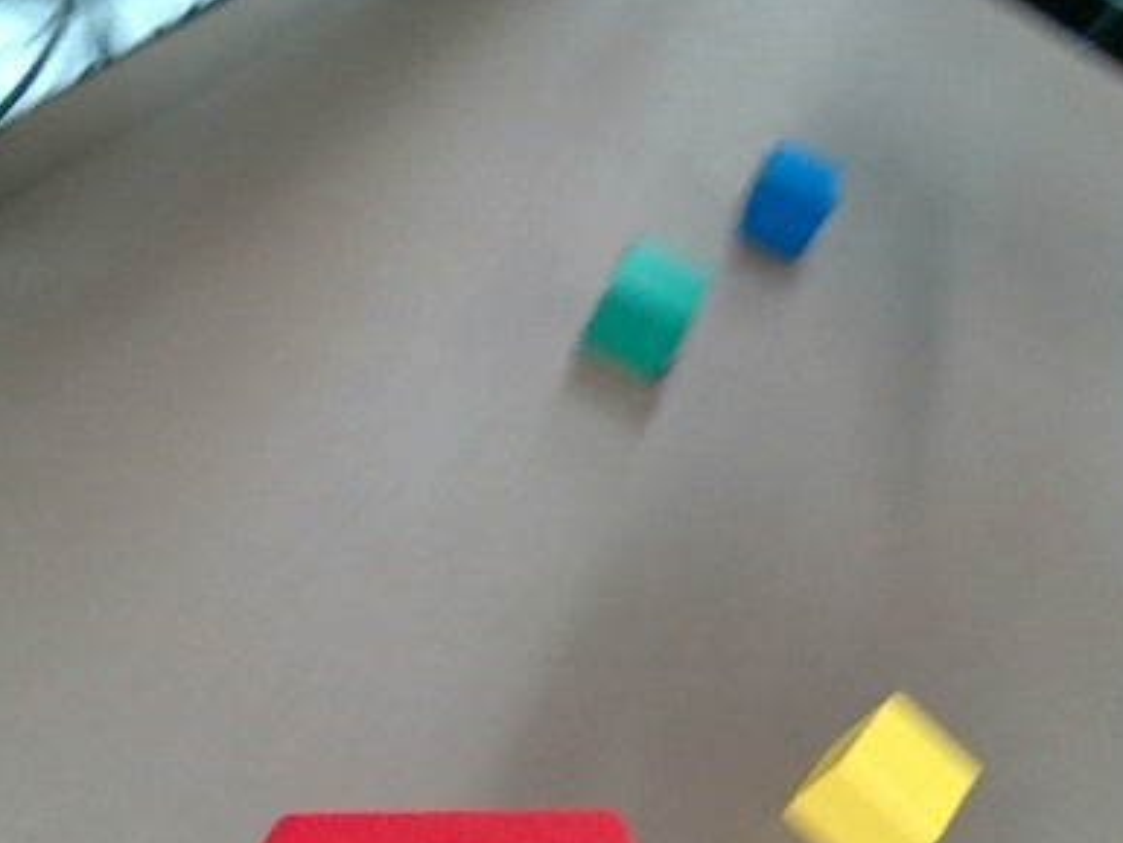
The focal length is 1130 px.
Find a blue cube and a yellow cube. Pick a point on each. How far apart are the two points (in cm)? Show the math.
Blue cube: pixel (800, 185), depth ≈ 74.8 cm
Yellow cube: pixel (876, 803), depth ≈ 46.5 cm
Gap across the image ≈ 34.7 cm
Depth gap = 74.8 − 46.5 = 28.3 cm
Total distance = √(gap across the image² + depth gap²) = √(34.7² + 28.3²) = 44.8 cm
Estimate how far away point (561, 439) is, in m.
0.59
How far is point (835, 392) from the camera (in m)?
0.71
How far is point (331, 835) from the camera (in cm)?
14.4
